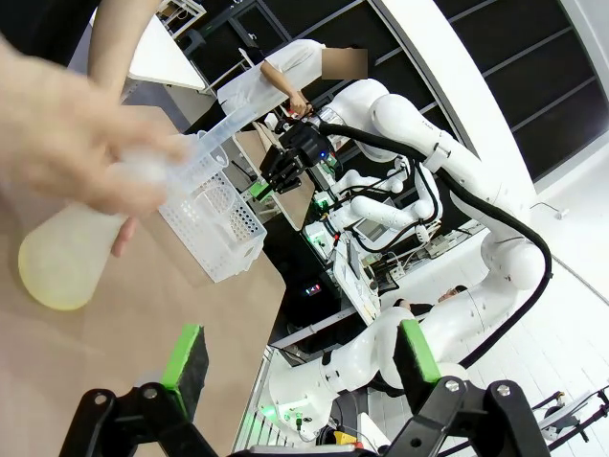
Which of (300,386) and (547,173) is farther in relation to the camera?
(547,173)

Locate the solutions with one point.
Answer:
(51, 280)

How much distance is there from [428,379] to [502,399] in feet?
0.088

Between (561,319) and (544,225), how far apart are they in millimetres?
1529

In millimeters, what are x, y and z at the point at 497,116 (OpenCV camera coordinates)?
(2423, -1416, 3741)

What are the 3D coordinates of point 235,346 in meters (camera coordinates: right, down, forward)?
(-0.123, 0.209, 0.584)

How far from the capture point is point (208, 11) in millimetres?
4364

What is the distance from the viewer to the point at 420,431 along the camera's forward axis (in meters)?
0.080

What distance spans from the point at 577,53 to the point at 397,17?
2686 millimetres

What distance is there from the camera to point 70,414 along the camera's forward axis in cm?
25.5

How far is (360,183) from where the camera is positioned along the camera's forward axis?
250.9 cm

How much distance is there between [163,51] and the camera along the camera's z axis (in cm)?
109.2

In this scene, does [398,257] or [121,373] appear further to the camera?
[398,257]

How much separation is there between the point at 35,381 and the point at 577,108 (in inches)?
218.20

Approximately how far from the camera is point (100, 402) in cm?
8.8

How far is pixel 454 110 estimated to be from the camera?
3.813 metres

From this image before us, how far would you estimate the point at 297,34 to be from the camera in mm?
4333

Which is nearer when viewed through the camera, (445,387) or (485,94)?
(445,387)
